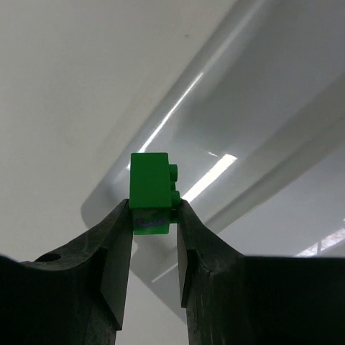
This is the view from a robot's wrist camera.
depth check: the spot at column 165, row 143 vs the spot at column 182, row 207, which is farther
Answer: It's the spot at column 165, row 143.
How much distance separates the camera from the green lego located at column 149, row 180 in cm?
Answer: Maybe 13.6 cm.
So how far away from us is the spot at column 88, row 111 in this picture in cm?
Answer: Maybe 21.9 cm.
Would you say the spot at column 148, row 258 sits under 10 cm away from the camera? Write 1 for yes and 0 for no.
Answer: 0
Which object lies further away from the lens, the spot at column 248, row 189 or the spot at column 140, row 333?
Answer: My answer is the spot at column 140, row 333.
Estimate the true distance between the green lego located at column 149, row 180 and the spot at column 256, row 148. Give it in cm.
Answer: Straight line: 7.8 cm.
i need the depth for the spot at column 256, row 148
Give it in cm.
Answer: It's roughly 17.8 cm from the lens.
